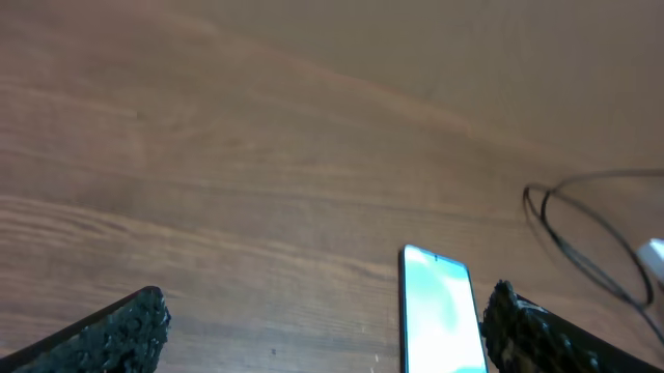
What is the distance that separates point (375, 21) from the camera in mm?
523

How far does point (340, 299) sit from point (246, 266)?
0.081 meters

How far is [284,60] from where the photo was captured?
517mm

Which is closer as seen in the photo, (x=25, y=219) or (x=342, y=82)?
(x=25, y=219)

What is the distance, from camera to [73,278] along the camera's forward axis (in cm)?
21.3

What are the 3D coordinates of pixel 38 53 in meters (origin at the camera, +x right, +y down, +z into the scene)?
(-0.293, -0.134, 0.333)

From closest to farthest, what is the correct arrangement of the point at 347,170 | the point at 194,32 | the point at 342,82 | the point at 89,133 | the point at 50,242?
1. the point at 50,242
2. the point at 89,133
3. the point at 347,170
4. the point at 194,32
5. the point at 342,82

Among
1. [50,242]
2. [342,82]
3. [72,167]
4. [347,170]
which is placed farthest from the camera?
[342,82]

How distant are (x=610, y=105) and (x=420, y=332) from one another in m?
0.653

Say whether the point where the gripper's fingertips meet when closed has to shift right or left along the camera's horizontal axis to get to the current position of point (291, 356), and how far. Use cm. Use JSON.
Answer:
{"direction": "left", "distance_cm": 2.8}

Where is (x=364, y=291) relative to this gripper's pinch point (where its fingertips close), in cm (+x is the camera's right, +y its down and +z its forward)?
(2.8, 5.6, 19.4)

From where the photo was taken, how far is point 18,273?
0.204 meters

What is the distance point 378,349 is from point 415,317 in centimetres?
4.5

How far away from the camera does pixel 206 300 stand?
23.5 cm

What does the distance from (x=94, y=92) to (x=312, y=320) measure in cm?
29.9

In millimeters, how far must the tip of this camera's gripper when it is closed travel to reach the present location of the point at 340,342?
176

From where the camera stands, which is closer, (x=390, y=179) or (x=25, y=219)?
(x=25, y=219)

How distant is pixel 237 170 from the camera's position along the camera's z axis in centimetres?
32.8

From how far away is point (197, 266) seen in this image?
0.814 feet

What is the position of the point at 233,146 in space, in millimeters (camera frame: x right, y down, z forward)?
(-102, -42, 349)

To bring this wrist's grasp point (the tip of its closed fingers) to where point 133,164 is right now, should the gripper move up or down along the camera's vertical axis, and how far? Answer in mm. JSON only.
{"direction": "up", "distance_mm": 54}

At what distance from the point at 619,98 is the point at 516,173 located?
29.1 centimetres

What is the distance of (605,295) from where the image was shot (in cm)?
41.9

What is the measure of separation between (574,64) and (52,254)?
0.754 m

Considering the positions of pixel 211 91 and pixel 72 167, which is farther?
pixel 211 91

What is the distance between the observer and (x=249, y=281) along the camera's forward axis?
256 millimetres

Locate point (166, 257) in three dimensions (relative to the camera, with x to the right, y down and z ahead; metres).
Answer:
(-0.121, 0.051, 0.245)
